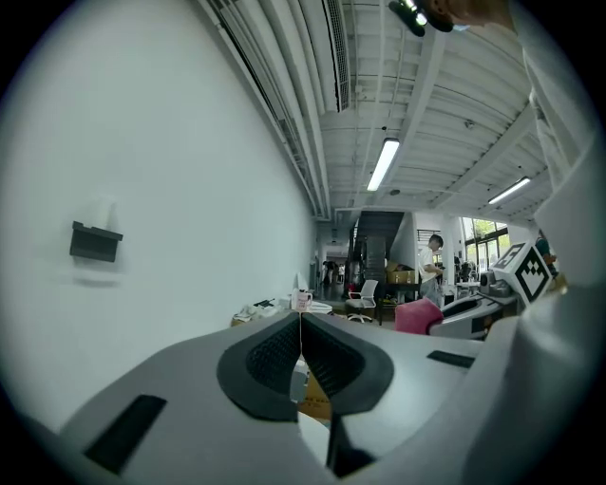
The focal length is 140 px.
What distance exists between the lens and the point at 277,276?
1.597m

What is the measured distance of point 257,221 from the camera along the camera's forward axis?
1.181m

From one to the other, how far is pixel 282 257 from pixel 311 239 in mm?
1783

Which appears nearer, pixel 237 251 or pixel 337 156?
pixel 237 251

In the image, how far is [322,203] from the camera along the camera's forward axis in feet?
10.514

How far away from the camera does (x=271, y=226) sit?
1424mm

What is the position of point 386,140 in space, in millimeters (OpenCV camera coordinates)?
(968, -1184, 1351)

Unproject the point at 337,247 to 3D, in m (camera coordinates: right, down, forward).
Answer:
(1.049, 0.144, 4.287)

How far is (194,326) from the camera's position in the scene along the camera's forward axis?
548 mm

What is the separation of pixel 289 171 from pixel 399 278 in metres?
3.089

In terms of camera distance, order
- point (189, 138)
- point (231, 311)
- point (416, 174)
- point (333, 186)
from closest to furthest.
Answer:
point (189, 138)
point (231, 311)
point (416, 174)
point (333, 186)

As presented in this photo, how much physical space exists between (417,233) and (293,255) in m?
3.309

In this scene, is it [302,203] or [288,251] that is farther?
[302,203]

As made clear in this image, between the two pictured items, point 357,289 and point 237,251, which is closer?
point 237,251

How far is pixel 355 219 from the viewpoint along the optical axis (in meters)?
4.231

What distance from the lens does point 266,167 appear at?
128.0cm

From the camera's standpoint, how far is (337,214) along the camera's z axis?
4.029 m

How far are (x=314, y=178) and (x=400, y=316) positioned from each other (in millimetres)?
2344

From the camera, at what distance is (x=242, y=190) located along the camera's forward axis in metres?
0.954

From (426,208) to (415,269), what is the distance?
159.2cm

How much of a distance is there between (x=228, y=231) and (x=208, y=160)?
423 mm

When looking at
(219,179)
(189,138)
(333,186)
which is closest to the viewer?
(189,138)

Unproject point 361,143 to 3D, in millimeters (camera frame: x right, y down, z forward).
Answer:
(870, -1467, 1824)
